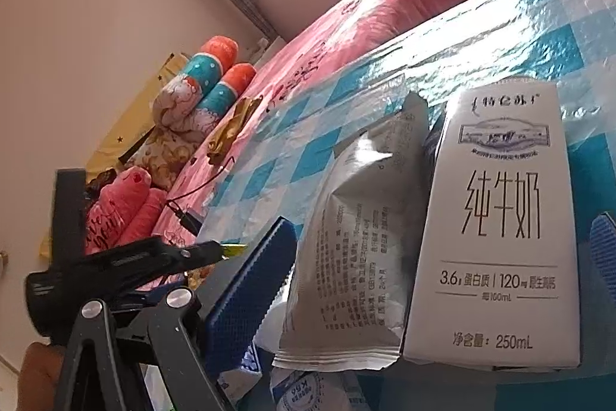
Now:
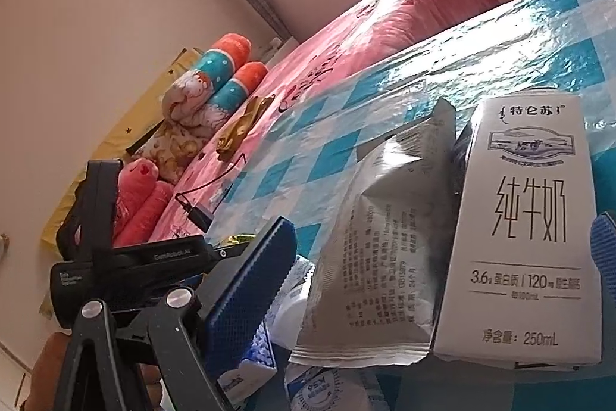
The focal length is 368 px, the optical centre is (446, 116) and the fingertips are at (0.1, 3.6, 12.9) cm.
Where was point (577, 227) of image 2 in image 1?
[552, 223]
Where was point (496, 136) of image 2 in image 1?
[466, 129]
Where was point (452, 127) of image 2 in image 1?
[424, 121]
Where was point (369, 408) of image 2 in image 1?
out of view
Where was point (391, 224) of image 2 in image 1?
[362, 224]
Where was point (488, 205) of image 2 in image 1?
[457, 201]
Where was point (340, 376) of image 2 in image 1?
[321, 380]
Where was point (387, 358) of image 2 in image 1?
[360, 362]
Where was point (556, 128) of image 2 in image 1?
[530, 119]
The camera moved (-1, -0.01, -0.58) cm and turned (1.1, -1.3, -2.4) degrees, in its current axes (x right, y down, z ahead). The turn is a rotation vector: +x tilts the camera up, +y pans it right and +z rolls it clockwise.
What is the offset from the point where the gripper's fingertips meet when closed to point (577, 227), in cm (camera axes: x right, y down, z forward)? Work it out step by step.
Match in image 1: (552, 223)
Lens distortion: too large to triangulate
Estimated depth ≈ 12.4 cm
Right of the camera ≈ 4.8 cm
Down from the camera ≈ 4.1 cm
Offset = (right, down, depth) - fingertips = (4.8, 4.1, 12.4) - (0.1, 3.6, 12.9) = (4.7, 0.5, -0.5) cm
If I closed now, would that point be between the fingertips? maybe
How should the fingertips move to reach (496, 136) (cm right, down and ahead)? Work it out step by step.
Match in image 1: (466, 129)
Lens distortion: small
With the camera's turn undone = (466, 129) rotated by (-1.1, 1.3, 2.4) degrees = (474, 137)
Shift in x = 474 - 496 = -22 px
Pixels from centre = 474 - 446 = 28 px
Depth = (focal length × move right - pixels from centre × move ahead) / shift = (368 × (-1) - 28 × (-0.58)) / (-22) = (-368 - (-16.24)) / (-22) = -351.76 / (-22) = 16.0 cm
Right of the camera = (x - centre x) × depth / focal length = (496 - 446) × 16.0 / 368 = 2.2 cm
Down from the camera = (y - centre y) × depth / focal length = (136 - 116) × 16.0 / 368 = 0.9 cm
Offset = (right, down, depth) - fingertips = (2.2, 0.9, 16.0) - (0.1, 3.6, 12.9) = (2.1, -2.7, 3.1) cm
If I closed now, would that point be between the fingertips? no
